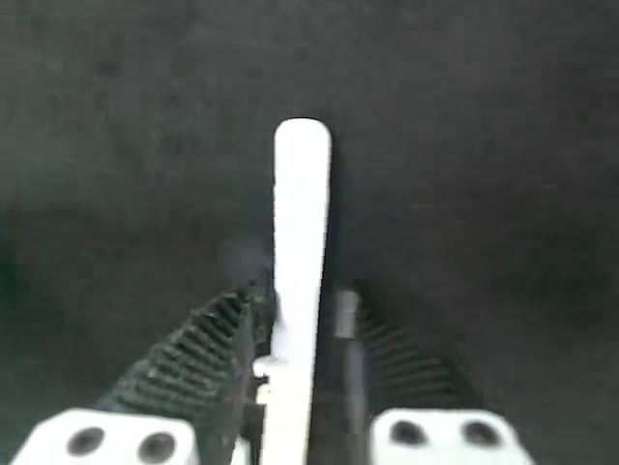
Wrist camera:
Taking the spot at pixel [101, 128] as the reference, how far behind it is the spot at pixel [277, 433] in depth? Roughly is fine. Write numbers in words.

four centimetres

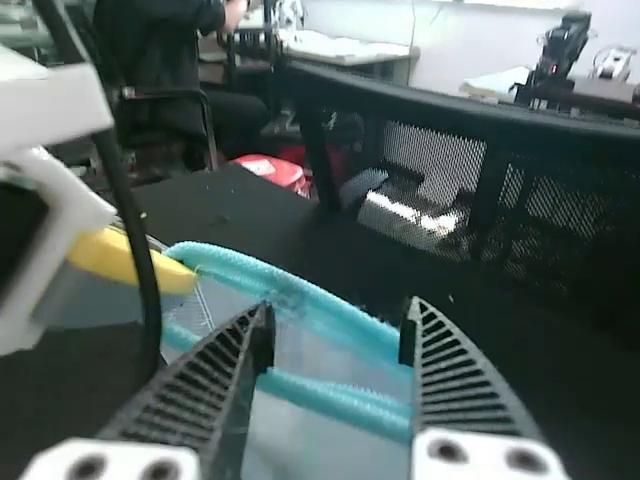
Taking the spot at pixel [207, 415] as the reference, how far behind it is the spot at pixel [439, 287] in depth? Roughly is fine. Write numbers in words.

thirty-seven centimetres

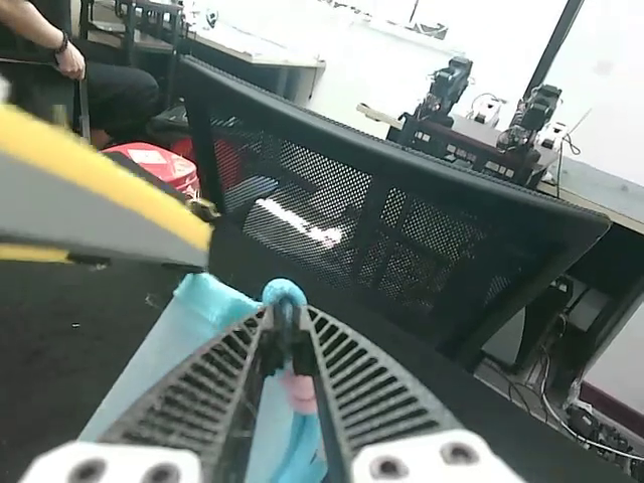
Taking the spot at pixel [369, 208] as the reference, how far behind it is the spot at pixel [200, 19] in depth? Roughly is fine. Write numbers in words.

one hundred sixty-nine centimetres

